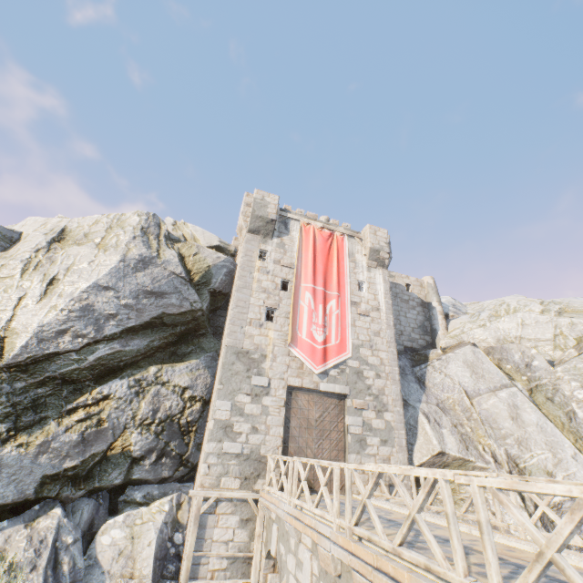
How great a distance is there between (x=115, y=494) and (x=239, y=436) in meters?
5.03

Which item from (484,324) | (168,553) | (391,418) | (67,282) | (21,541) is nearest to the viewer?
(21,541)

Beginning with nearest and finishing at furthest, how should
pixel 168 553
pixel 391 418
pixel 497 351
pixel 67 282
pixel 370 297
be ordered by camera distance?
pixel 168 553, pixel 67 282, pixel 391 418, pixel 370 297, pixel 497 351

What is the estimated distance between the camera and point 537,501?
20.5 feet

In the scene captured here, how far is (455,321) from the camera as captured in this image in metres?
21.6

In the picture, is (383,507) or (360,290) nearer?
(383,507)

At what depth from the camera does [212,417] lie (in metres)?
11.5

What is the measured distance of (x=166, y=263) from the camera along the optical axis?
1452 centimetres

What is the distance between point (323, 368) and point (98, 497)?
990 cm

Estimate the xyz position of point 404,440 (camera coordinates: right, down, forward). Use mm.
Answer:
(5258, 6962, 13625)

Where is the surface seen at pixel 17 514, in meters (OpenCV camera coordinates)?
(-8.63, 7.03, 9.20)

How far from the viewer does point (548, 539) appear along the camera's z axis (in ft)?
8.35

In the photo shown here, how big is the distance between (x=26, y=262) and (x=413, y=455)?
19.8 m

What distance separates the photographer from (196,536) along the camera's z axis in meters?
9.76

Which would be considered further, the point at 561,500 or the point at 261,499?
the point at 561,500

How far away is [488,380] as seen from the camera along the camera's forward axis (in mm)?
16641

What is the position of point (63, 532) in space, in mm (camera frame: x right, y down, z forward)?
(-6923, 7310, 8844)

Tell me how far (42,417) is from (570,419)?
23.5 meters

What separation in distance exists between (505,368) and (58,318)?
23158mm

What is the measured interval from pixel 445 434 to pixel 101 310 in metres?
16.7

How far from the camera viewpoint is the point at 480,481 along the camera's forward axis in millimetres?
3215

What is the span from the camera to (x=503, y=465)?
1325cm

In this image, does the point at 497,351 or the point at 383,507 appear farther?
the point at 497,351
